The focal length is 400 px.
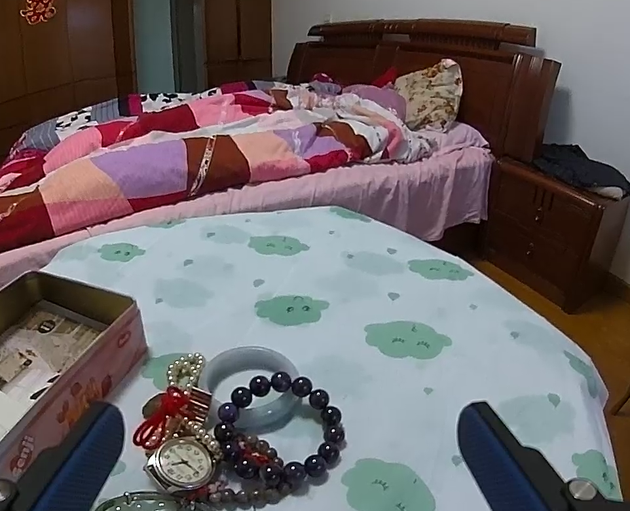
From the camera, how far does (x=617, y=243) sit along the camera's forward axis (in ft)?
4.53

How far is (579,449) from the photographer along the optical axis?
0.20 m

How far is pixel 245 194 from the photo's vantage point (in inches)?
41.90

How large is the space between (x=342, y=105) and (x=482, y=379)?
1461 mm

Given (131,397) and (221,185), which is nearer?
(131,397)

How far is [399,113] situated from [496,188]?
0.51m

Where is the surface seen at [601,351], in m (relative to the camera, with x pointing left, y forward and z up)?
(-1.045, 1.150, -0.316)

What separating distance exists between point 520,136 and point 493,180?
0.797 ft

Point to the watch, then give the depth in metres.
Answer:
(182, 461), 0.197 metres

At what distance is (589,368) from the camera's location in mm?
299

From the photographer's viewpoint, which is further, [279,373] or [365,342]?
[365,342]

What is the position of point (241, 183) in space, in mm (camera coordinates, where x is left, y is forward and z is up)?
(201, 1086, 201)

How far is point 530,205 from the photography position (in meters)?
1.40

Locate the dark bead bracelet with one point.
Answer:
(292,430)

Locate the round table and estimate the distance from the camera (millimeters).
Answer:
[430,263], 422 millimeters

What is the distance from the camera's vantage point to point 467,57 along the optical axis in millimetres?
1630

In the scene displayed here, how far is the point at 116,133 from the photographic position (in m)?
1.12

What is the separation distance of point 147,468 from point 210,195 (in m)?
0.90

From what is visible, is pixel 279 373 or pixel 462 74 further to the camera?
pixel 462 74

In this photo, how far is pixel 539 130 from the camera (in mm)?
1451
